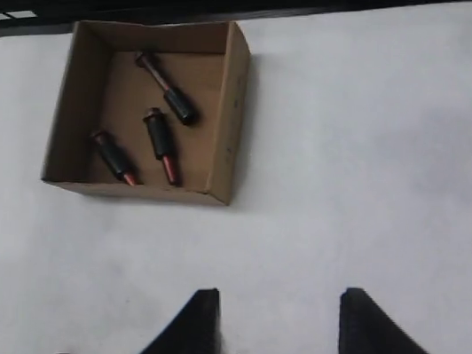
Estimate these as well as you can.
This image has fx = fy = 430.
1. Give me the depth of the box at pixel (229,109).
13.9 in
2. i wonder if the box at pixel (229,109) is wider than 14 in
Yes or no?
No
